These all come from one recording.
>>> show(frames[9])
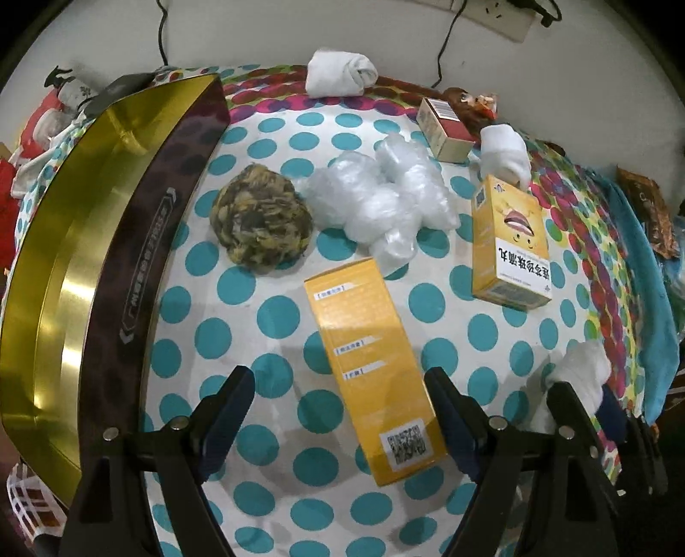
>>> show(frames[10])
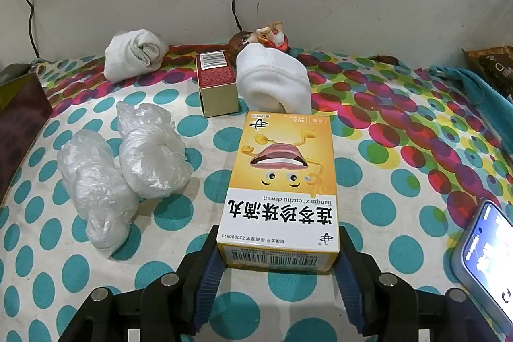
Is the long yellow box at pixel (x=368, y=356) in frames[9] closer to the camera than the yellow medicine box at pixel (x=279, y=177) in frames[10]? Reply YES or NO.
YES
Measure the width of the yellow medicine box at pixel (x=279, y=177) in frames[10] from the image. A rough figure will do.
5 cm
